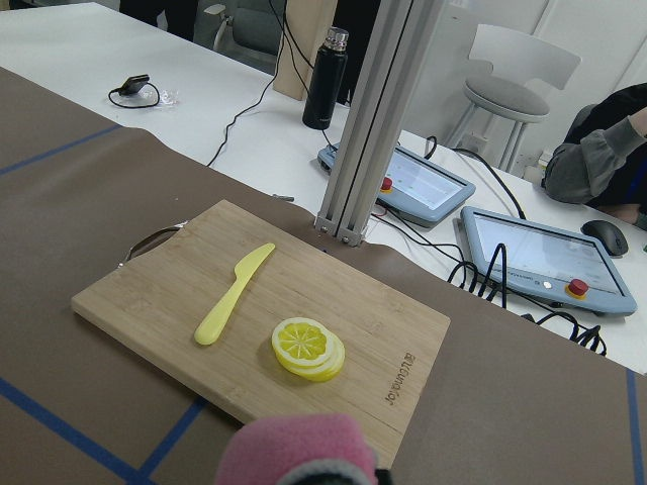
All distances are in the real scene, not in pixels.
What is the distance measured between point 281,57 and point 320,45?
110 mm

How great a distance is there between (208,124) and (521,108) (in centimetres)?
135.5

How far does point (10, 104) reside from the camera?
2.341 feet

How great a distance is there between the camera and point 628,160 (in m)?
1.189

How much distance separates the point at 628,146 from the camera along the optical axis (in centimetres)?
101.7

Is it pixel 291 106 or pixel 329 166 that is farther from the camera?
pixel 291 106

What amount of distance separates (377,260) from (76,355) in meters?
0.364

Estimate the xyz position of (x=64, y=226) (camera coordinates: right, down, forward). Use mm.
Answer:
(-300, -16, 538)

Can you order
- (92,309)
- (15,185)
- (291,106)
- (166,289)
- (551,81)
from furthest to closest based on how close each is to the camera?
(551,81) → (291,106) → (15,185) → (166,289) → (92,309)

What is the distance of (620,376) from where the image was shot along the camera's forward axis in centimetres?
56.0

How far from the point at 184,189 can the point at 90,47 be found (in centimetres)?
81.8

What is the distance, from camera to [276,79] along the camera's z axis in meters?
1.253

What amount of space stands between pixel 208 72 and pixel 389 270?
91.8 centimetres

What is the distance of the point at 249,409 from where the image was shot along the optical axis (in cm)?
39.9

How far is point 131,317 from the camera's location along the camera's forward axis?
1.452 feet

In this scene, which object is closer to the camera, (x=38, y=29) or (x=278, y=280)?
(x=278, y=280)

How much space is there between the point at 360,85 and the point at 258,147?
52.3cm

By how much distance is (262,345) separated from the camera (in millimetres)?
454

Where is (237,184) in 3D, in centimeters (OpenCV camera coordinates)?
(-12.9, -8.3, 68.6)

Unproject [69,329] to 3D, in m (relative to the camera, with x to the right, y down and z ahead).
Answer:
(-0.238, 0.083, 0.436)

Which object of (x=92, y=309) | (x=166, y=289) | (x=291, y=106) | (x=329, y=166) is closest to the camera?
(x=92, y=309)

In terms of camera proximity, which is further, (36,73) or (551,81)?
(551,81)

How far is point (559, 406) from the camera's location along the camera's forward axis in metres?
0.501
